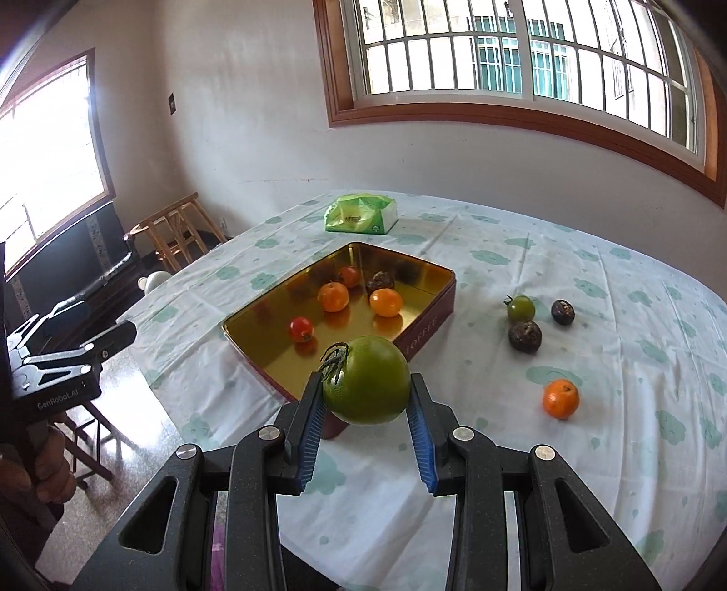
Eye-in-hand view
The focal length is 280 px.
Please report the distance between the lens and pixel 316,317. Answer in centimeters. Number only. 36.5
Please report the distance between the lens and pixel 151,371. Answer in centimeters. Number only. 30.7
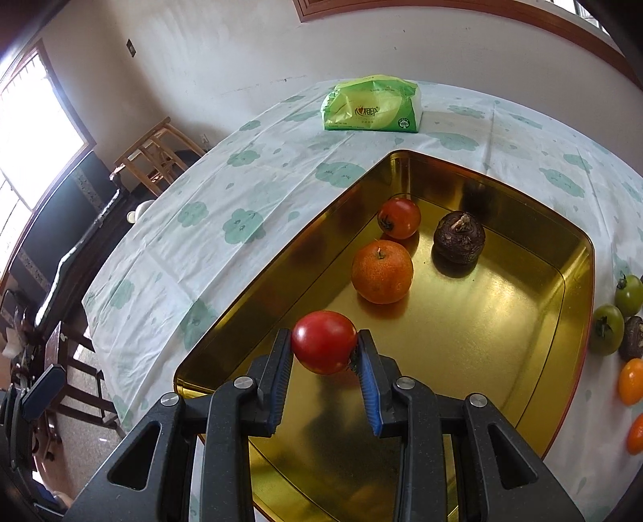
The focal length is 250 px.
Please report the distance between the lens and pixel 233,145. Answer in centimeters. Number only. 38.9
Please report the distance between the lens and pixel 115,312. Answer in centimeters. Number only. 23.6
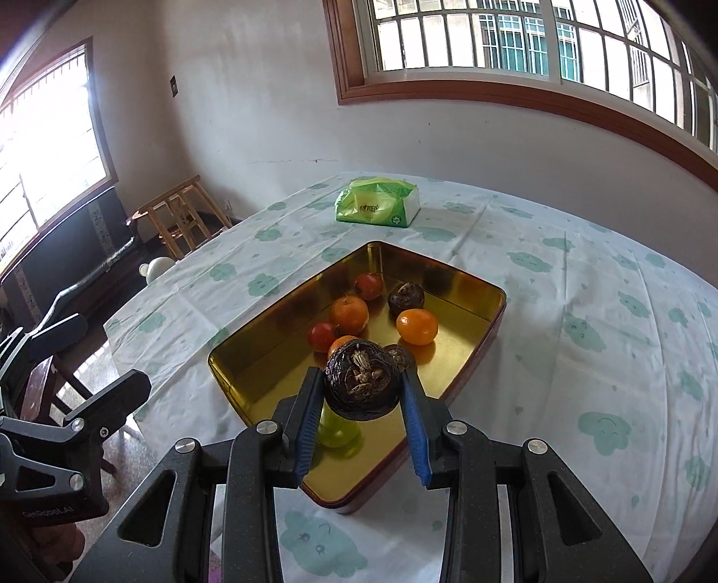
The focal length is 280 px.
Please report the distance between the lens and pixel 363,355. Answer in centimeters. Number only. 11.5
Please report the distance between the lens and pixel 230,274. Answer in centimeters. Number only. 41.3
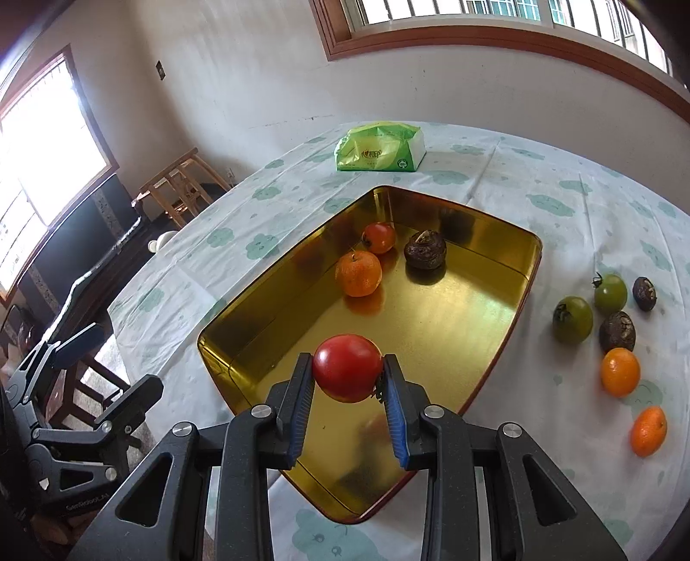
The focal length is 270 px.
Please report the distance between the lens and pixel 273,287. Answer in centimeters. Number only. 22.5
Please report the distance between the lens and pixel 243,98. Answer in centimeters. Number only. 112.5
